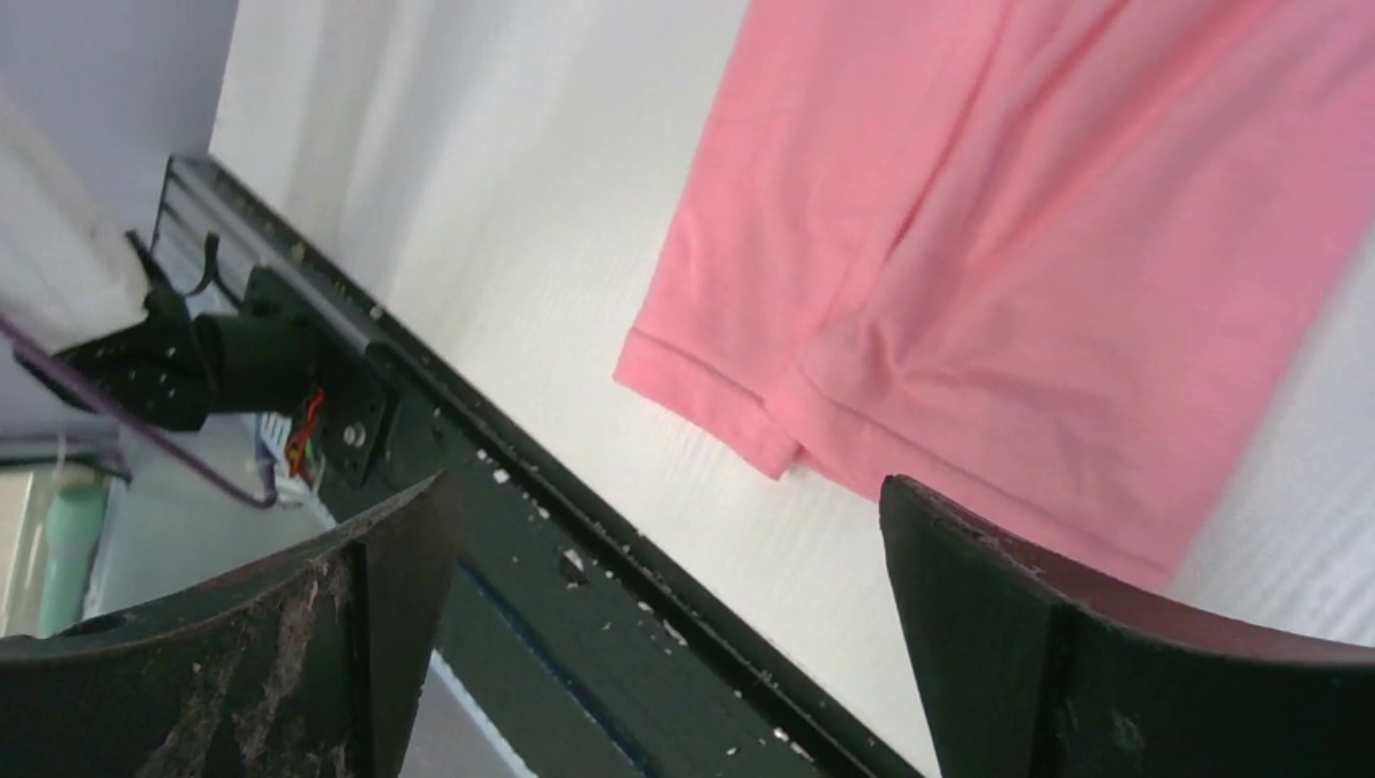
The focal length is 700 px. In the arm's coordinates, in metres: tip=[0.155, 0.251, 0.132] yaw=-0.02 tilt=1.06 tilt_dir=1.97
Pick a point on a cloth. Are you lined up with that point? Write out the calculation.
Cloth: pixel (1023, 218)
Where the gripper would land if it went straight down: (874, 468)
Offset right in the image ≈ 0.050 m
Offset up in the image ≈ 0.081 m
Image right, in the arm's axes = (cos(yaw), sin(yaw)) = (cos(-0.02), sin(-0.02)) = (1.000, -0.020)
Image up, in the arm's axes = (-sin(yaw), cos(yaw)) = (0.020, 1.000)
Move = offset right × image right + offset up × image up = 0.050 × (1.000, -0.020) + 0.081 × (0.020, 1.000) = (0.052, 0.080) m
New position = tip + move = (0.155, 0.251) + (0.052, 0.080) = (0.207, 0.331) m
Distance to move = √(0.052² + 0.080²) = 0.095 m
Lined up (within 0.02 m)? 0.095 ≥ 0.02, so no
